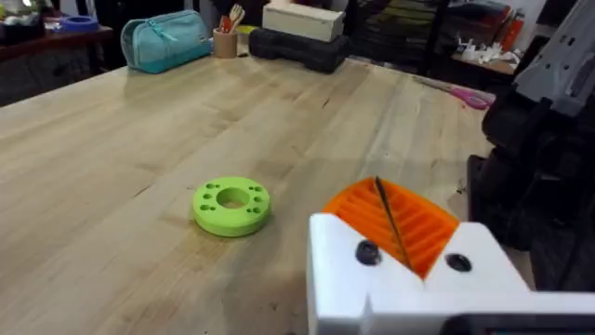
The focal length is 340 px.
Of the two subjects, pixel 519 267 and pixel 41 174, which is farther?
pixel 41 174

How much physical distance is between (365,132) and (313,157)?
0.450ft

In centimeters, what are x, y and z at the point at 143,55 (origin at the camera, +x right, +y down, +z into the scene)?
(-29.5, -22.6, 66.2)

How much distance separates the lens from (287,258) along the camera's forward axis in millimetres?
349

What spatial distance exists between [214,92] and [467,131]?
0.492 m

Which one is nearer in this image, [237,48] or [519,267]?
[519,267]

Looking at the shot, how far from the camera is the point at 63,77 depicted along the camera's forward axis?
96.71 inches

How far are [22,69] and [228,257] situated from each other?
2.996 m

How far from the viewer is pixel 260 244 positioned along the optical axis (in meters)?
0.360

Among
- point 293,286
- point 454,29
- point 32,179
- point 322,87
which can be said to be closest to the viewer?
point 293,286

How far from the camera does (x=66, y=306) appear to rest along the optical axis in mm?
281

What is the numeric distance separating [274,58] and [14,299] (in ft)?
2.365

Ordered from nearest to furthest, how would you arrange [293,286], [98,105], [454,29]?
[293,286]
[98,105]
[454,29]

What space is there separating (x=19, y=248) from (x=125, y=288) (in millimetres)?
117

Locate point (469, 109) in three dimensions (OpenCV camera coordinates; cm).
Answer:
(38.1, -13.5, 74.0)

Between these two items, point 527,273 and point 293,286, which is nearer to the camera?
point 293,286

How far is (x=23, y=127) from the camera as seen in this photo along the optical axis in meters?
0.487

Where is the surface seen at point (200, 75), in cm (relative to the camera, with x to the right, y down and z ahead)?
(-19.9, -20.1, 71.5)

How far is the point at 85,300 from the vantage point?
0.942 feet

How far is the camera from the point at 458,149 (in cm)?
58.8

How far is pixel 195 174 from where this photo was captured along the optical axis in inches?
17.47

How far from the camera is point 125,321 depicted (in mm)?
276

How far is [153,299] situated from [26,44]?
3.838 feet
